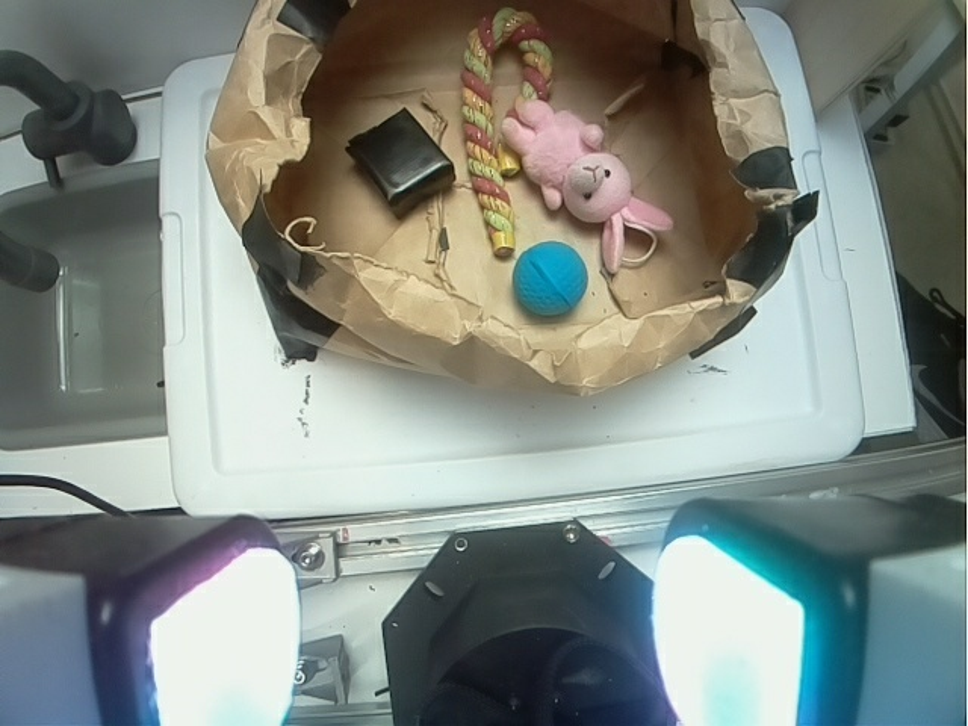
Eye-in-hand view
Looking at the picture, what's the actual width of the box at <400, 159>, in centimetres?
4.0 centimetres
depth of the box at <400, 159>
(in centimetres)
Approximately 27.3 centimetres.
